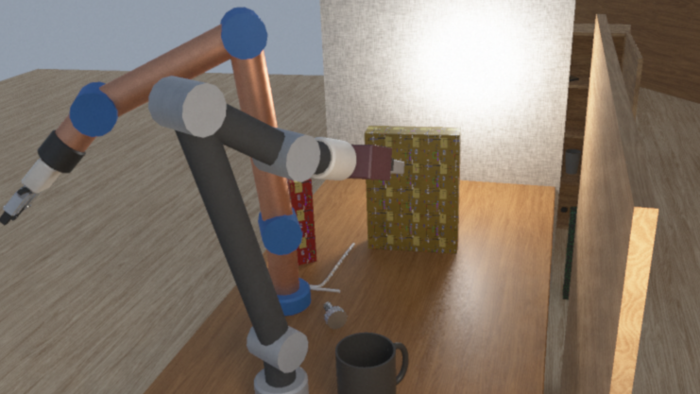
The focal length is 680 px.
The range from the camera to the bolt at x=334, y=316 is 1.21 metres.
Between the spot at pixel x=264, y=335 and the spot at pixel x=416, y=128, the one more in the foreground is the spot at pixel x=264, y=335.
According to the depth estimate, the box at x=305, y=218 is 1.41 metres from the camera.
